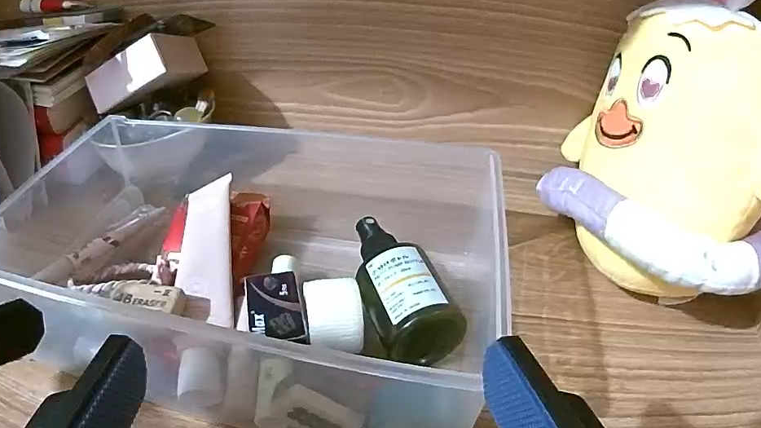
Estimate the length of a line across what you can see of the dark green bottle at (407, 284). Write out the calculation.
Physical span ≈ 3.9 cm
Edge pixels: (365, 309), (435, 269)
Apparent span = √((435 - 365)² + (309 - 269)²) = 81 px
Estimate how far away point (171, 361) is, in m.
0.193
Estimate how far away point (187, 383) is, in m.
0.202
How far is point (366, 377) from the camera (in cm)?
16.1
